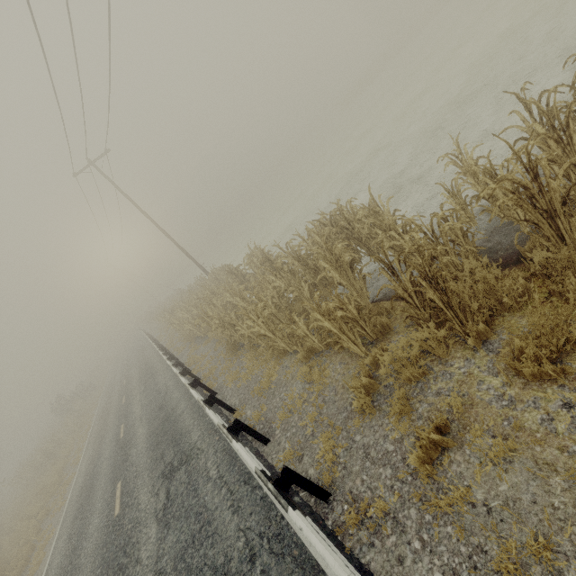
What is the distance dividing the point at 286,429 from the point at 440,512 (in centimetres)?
321

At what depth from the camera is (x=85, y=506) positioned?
10859 mm

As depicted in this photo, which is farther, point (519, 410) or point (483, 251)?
point (483, 251)

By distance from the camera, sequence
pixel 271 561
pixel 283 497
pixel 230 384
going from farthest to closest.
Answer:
pixel 230 384, pixel 271 561, pixel 283 497

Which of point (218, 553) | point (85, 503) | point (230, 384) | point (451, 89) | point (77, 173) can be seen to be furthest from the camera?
point (77, 173)

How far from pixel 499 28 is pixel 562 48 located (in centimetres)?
994

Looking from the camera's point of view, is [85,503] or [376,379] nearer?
[376,379]

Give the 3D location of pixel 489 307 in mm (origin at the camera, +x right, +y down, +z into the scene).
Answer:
(3001, 289, 4297)

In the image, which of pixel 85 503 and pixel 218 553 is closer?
pixel 218 553

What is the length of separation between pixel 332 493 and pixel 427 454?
5.15ft

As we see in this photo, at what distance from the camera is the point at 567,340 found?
325 centimetres

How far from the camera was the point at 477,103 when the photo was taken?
421 inches

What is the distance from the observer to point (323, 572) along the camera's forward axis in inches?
134

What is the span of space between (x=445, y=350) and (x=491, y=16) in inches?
1050

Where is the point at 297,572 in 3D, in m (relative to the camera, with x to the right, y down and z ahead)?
(0.12, 3.56, 3.60)

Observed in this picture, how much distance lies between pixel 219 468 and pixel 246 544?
2052 millimetres

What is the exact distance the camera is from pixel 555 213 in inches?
147

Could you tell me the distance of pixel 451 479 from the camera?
3.24m

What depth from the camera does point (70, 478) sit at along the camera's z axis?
16031mm

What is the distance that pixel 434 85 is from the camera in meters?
17.5

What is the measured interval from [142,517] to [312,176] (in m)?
29.5
